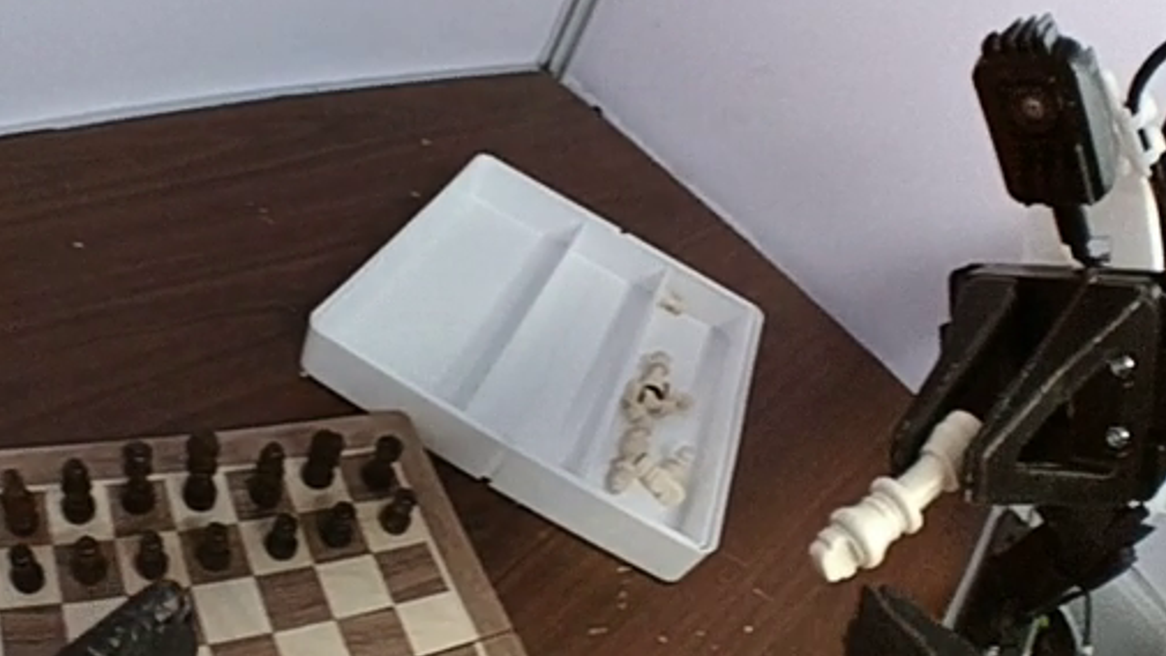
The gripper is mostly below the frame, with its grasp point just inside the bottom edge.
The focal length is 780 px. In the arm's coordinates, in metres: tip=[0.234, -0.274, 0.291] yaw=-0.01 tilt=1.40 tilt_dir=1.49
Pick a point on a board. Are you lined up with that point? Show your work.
Board: pixel (368, 652)
Where the gripper would land if lowered vertically: below the image
Offset right in the image: about 0.024 m
Offset up in the image: about 0.103 m
Image right, in the arm's axes = (cos(yaw), sin(yaw)) = (cos(-0.01), sin(-0.01)) = (1.000, -0.010)
Image up, in the arm's axes = (-sin(yaw), cos(yaw)) = (0.010, 1.000)
Move = offset right * image right + offset up * image up = 0.024 * (1.000, -0.010) + 0.103 * (0.010, 1.000) = (0.025, 0.103) m
Goal = tip + move = (0.234, -0.274) + (0.025, 0.103) = (0.259, -0.171) m
Length of the move = sqrt(0.025^2 + 0.103^2) = 0.106 m
Lined up (within 0.02 m)? 0.106 >= 0.02, so no
